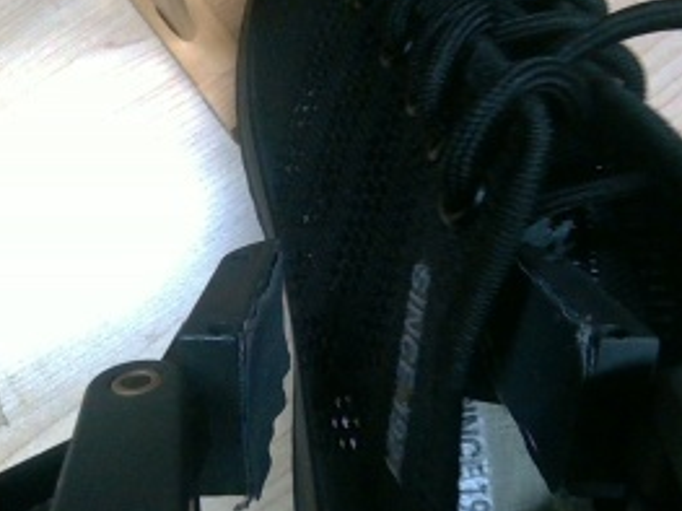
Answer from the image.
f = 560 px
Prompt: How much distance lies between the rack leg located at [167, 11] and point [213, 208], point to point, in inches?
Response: 2.6 inches

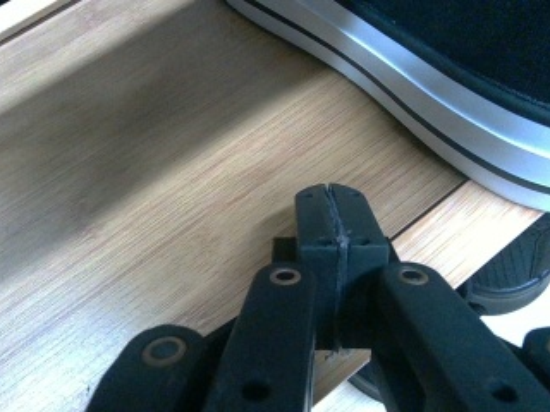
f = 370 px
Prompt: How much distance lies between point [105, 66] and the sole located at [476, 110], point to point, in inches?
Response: 5.9 inches

